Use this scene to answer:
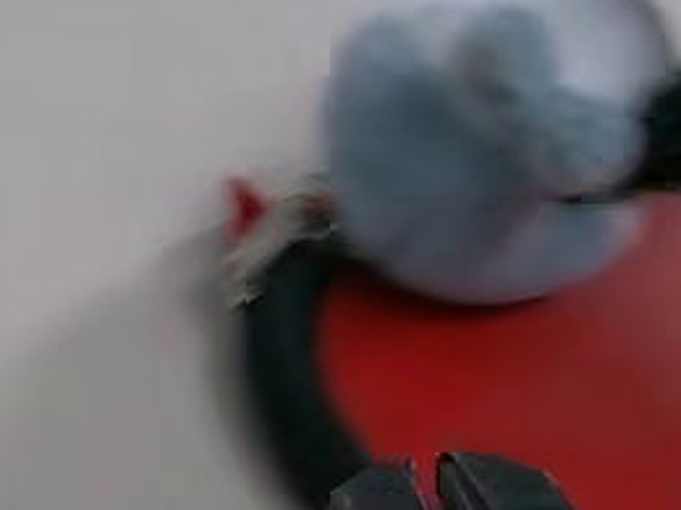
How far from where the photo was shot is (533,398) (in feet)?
0.705

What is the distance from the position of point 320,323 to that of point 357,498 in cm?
13.9

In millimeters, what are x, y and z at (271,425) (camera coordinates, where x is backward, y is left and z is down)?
(-200, 14, 33)

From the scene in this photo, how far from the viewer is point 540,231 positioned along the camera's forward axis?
207 mm

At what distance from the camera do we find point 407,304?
229 mm

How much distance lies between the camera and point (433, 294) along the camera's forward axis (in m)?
0.224

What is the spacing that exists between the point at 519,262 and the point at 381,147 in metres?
0.037

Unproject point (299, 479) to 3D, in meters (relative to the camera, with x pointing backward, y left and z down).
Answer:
(-0.192, 0.008, 0.042)

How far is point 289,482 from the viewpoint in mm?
196

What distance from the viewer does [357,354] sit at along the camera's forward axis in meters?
0.214

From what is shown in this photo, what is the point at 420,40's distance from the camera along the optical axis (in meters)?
0.196

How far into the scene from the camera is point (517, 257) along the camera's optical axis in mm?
211

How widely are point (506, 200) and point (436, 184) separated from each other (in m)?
0.014

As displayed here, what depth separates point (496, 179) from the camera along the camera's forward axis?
19.7 cm

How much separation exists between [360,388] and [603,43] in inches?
3.16

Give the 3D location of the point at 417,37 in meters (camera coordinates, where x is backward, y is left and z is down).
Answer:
(-0.197, -0.014, -0.040)

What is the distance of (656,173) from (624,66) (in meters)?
0.021
